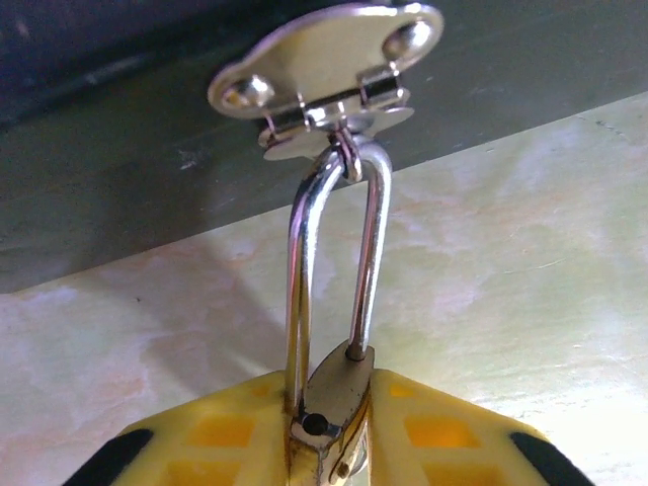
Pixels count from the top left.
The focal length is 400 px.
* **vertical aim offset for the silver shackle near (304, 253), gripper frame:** 0.040 meters up
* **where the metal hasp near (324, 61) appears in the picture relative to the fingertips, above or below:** above
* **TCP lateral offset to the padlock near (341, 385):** 0.003 meters right
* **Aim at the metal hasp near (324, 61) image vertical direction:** up
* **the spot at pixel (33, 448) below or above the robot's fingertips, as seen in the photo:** below
